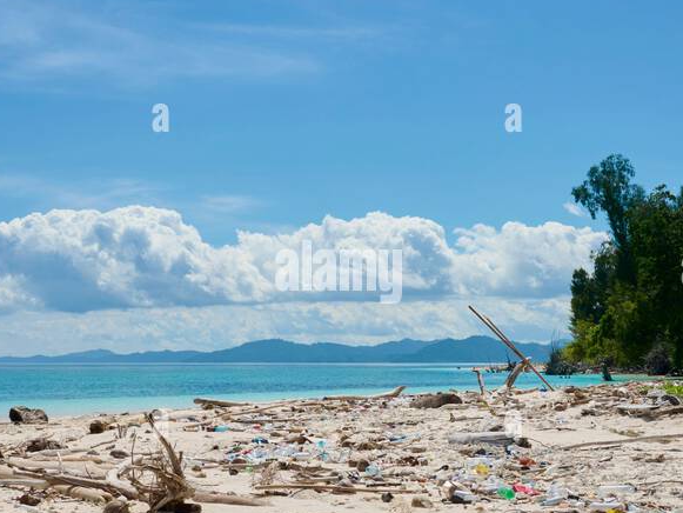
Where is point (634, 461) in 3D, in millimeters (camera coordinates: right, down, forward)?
(3869, 2726, 10469)

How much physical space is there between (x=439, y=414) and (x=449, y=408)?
62.9 inches

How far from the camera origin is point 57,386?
54.9 m

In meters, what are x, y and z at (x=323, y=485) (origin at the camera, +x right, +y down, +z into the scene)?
(-0.20, 2.61, 8.97)

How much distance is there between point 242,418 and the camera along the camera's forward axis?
61.6 feet

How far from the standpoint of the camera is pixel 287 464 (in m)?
10.6

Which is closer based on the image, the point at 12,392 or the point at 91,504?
the point at 91,504

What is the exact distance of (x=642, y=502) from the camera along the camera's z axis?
8060 mm

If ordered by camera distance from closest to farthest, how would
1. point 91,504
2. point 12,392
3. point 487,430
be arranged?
point 91,504 < point 487,430 < point 12,392

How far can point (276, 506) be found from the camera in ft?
26.5

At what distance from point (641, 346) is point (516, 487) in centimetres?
3980

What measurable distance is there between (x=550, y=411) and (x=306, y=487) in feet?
34.6

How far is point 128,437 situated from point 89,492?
6.37 meters

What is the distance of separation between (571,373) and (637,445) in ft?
140

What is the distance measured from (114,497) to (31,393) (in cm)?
3906

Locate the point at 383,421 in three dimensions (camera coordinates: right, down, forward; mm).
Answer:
(913, 3599, 17188)

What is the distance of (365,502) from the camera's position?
8.25 metres

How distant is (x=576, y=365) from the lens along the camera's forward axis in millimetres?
56594

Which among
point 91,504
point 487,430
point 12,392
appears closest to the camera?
point 91,504

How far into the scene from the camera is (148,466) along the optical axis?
810 cm

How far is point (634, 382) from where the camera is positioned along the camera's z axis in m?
29.7

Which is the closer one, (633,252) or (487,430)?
(487,430)
